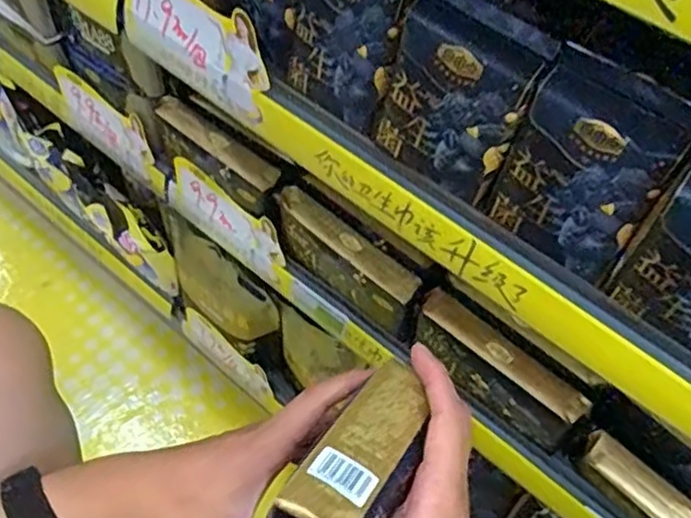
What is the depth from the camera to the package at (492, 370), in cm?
61.8
